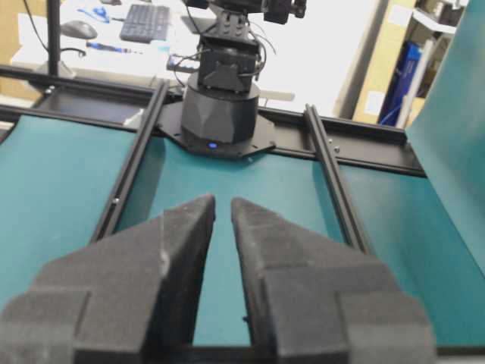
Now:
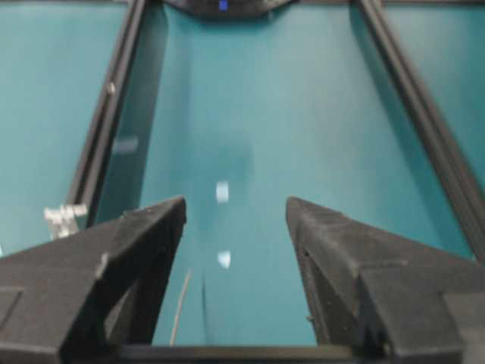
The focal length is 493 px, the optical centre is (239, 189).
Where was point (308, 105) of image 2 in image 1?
hidden
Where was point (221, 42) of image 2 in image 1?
[208, 175]
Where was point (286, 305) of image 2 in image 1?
out of view
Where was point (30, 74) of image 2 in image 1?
[48, 178]
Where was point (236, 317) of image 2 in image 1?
out of view
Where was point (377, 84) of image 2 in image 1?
[329, 224]
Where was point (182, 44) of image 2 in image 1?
[176, 171]
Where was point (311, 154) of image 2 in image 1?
hidden
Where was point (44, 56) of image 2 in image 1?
[61, 165]
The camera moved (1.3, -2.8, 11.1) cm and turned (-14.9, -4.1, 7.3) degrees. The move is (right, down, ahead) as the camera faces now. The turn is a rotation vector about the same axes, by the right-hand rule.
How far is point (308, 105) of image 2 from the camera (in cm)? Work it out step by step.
In image 1: hidden, so can't triangulate
Depth ≈ 52.1 cm
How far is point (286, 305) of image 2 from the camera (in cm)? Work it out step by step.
In image 1: out of view, so can't triangulate
Depth ≈ 35.3 cm
